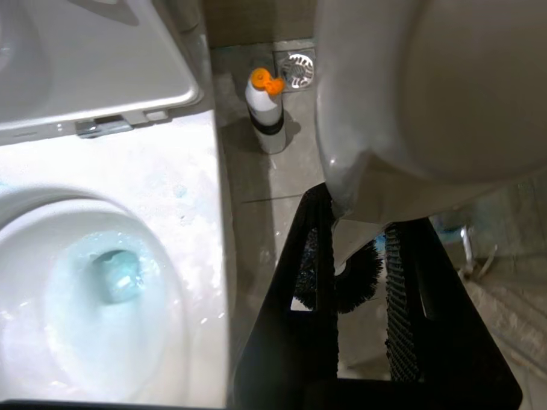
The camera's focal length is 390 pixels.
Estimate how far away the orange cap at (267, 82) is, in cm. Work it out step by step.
True span ≈ 5.4 cm
Opposite edges: (252, 74), (282, 90)
Apparent span = sqrt((282 - 252)^2 + (90 - 74)^2) = 34 px
Distance from the camera = focal length * true span / apparent span = 390 * 5.4 / 34 = 61.9 cm
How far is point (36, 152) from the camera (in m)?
0.422
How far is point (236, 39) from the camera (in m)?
0.879
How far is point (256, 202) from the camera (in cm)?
85.9
